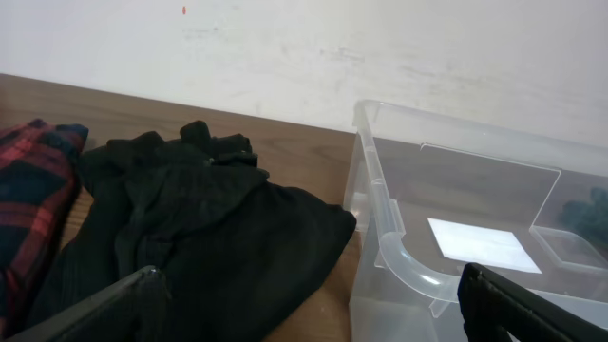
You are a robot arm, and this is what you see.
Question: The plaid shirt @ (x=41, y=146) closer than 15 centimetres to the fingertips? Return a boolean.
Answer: False

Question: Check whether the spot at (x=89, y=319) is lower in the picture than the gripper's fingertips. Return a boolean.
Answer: True

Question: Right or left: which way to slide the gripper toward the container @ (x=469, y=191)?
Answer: right

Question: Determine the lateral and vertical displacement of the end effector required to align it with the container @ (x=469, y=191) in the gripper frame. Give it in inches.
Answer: right 9, down 5

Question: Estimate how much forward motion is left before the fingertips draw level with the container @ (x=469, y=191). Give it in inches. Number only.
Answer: 12

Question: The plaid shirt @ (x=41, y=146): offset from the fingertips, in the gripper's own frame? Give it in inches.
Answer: left 11, down 2, forward 9

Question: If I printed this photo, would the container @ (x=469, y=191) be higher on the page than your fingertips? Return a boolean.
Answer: True

